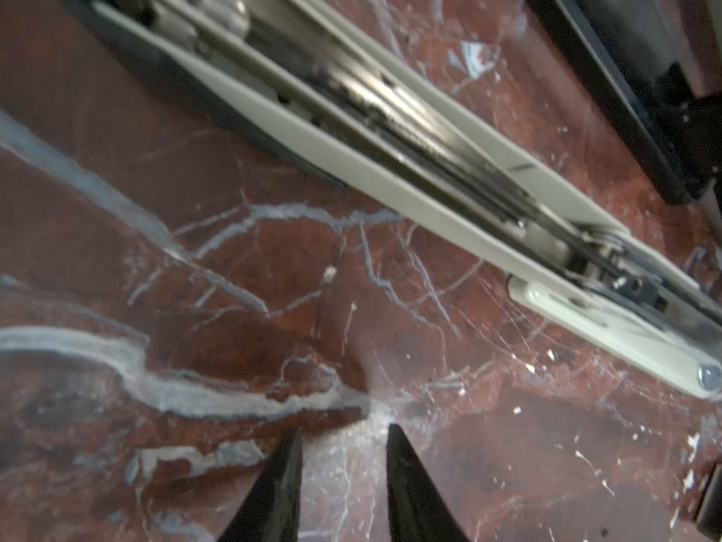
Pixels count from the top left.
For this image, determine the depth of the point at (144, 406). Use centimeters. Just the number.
7.9

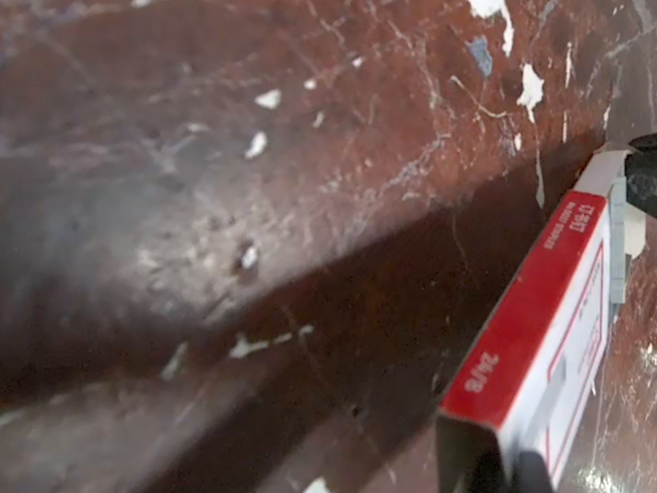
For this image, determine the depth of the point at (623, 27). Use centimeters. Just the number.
14.9

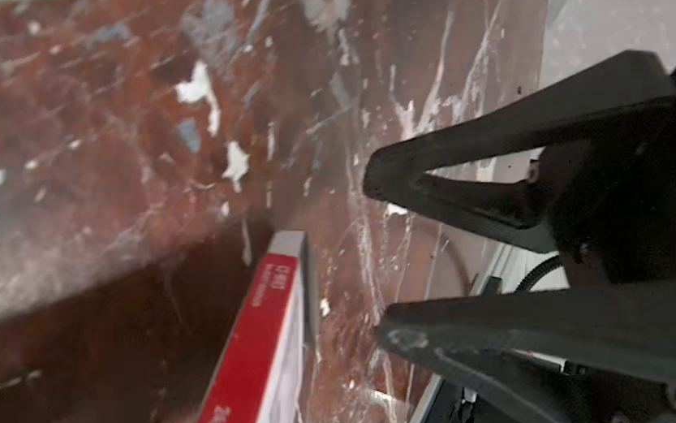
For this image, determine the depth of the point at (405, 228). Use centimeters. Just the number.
27.6

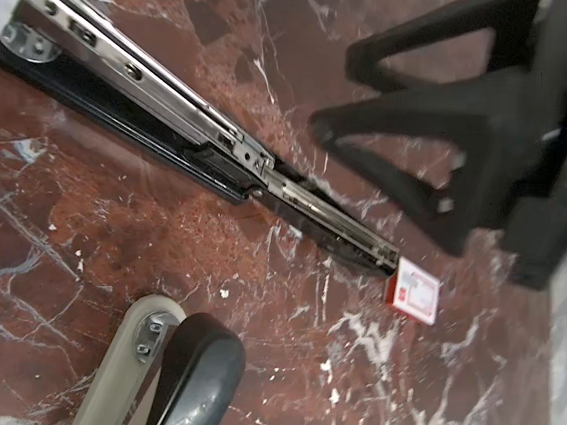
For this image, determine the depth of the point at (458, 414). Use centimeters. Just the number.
44.3

